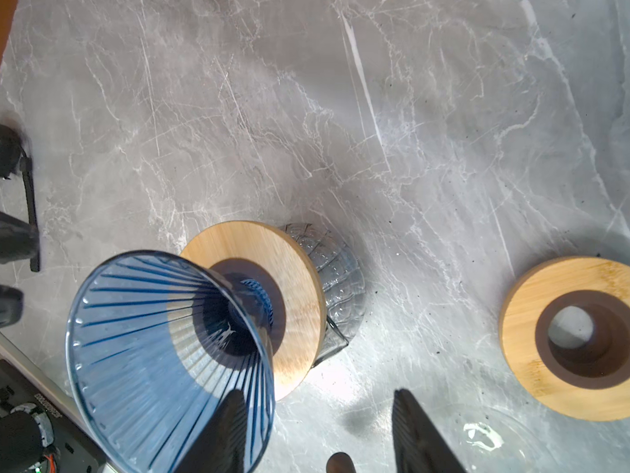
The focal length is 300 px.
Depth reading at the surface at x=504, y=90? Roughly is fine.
Roughly 22 centimetres.
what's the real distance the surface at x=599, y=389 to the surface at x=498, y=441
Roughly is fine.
Roughly 8 centimetres.
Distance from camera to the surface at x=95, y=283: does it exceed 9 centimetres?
Yes.
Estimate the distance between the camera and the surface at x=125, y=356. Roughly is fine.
Roughly 15 centimetres.
